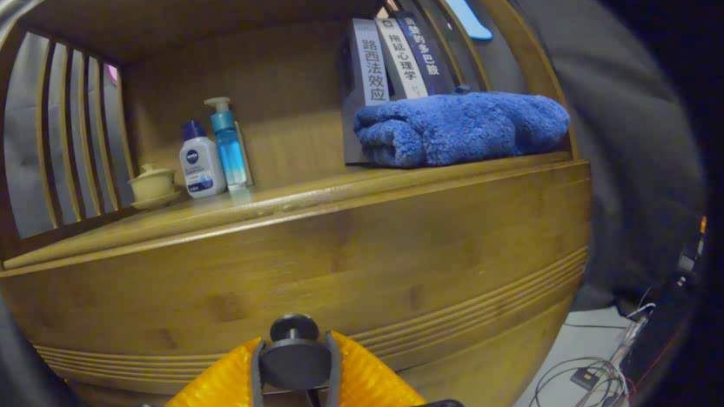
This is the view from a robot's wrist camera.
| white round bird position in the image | No white round bird visible |
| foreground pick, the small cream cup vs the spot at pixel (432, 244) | spot at pixel (432, 244) |
